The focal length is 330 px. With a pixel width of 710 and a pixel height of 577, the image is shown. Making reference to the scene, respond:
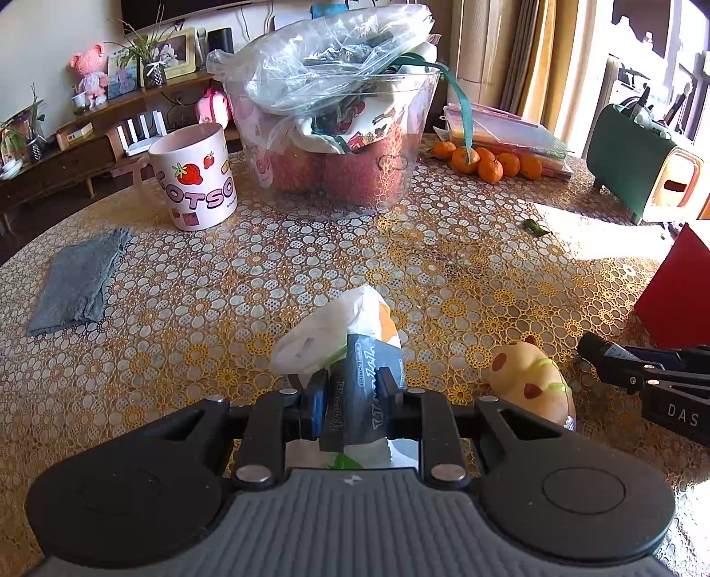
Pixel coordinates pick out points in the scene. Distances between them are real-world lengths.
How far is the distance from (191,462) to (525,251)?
12.77 inches

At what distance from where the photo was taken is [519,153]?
1.292ft

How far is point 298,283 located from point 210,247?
107 mm

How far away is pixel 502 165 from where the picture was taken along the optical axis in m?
0.395

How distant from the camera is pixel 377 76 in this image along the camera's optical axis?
25.9 cm

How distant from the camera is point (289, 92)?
247 millimetres

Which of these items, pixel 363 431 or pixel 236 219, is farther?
pixel 236 219

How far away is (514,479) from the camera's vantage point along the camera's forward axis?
5.3cm

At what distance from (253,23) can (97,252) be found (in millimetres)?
1671

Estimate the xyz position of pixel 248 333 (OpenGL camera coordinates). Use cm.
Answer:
(-7.4, -2.7, -23.3)

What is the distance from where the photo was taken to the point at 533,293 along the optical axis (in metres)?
0.258

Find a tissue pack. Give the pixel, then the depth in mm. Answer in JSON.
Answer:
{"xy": [355, 350], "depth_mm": 127}

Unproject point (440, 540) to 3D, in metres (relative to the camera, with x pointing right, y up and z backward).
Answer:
(0.015, -0.040, -0.042)

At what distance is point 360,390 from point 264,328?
0.444ft

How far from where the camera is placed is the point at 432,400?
0.305 feet

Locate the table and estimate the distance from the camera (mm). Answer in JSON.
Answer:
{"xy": [310, 248], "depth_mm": 295}

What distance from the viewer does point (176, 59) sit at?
1.222m

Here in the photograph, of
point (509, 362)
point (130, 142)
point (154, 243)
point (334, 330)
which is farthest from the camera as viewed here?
point (130, 142)
